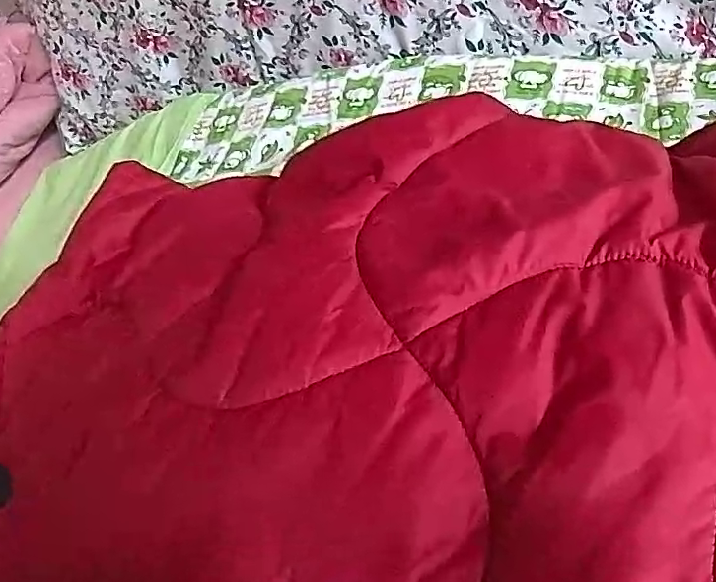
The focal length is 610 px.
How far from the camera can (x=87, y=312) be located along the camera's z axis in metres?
0.31

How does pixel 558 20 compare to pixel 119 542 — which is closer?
pixel 119 542

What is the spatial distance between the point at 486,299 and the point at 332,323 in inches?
2.10

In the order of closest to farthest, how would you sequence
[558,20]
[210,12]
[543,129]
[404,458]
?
[404,458] < [543,129] < [558,20] < [210,12]

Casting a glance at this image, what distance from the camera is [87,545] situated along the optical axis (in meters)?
0.19

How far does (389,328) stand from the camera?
203mm

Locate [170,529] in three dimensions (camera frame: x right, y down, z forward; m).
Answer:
(-0.062, 0.071, 0.175)

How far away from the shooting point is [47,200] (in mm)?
755

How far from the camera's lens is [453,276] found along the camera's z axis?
0.685ft

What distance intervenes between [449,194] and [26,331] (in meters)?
0.26

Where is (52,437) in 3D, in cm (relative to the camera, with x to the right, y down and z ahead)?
(-13.6, 5.4, 23.6)

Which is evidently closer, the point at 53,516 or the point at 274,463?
the point at 274,463

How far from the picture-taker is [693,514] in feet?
0.42

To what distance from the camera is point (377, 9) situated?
54.6cm

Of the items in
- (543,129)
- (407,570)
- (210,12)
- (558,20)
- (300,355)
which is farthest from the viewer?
(210,12)

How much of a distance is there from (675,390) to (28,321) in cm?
34.6

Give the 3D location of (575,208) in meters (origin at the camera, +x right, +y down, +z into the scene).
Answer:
(0.081, -0.034, 0.220)

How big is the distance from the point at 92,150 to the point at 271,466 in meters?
0.71

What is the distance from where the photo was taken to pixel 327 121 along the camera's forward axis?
57.4 centimetres

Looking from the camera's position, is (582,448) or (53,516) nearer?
(582,448)

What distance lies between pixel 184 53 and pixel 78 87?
0.17 metres

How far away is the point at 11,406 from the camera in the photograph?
0.909 ft

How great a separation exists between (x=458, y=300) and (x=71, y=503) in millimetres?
162
